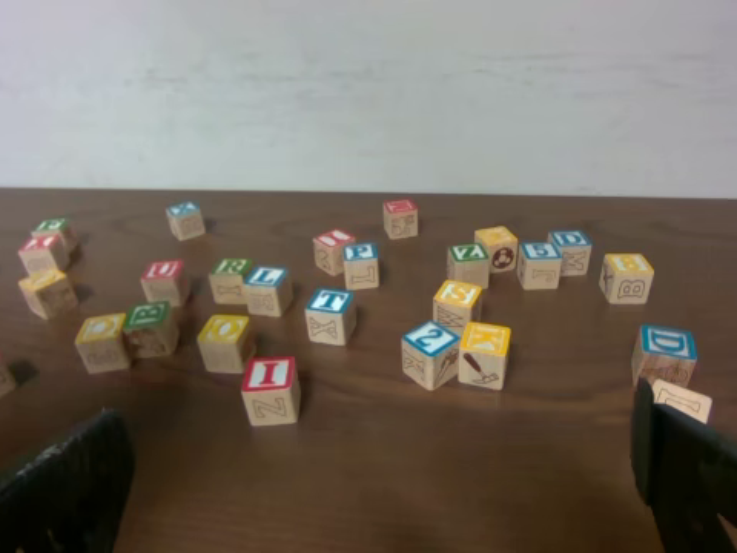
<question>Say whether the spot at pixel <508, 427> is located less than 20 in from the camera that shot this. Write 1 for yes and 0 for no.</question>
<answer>1</answer>
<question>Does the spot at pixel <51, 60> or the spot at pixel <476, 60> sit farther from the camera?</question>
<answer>spot at pixel <51, 60></answer>
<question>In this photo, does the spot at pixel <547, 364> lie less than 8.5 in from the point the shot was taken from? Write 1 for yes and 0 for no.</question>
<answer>0</answer>
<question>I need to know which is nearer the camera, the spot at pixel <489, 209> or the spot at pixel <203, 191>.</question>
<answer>spot at pixel <489, 209></answer>
